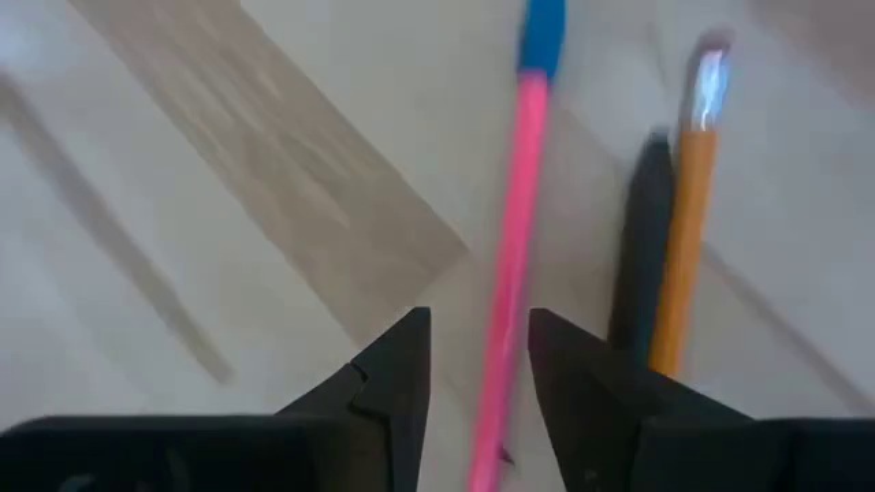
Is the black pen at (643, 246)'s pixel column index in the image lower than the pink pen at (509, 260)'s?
no

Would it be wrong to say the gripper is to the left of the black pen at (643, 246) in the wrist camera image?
no

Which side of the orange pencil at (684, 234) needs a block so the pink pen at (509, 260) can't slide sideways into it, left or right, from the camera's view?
left

